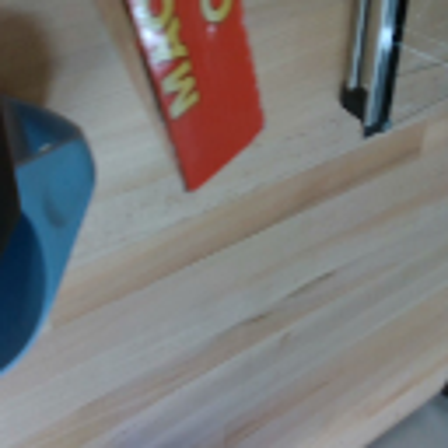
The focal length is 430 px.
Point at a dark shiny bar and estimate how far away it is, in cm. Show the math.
Pixel: (376, 61)
Edge pixels: (348, 62), (396, 69)
Span in pixels = sqrt((396 - 348)^2 + (69 - 62)^2) = 49 px
True span: about 4.0 cm
Depth = focal length * true span / span in pixels = 430 * 4.0 / 49 = 35.1 cm
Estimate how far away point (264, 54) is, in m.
0.343
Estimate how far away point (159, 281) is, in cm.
38.0
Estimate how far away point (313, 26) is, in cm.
35.3
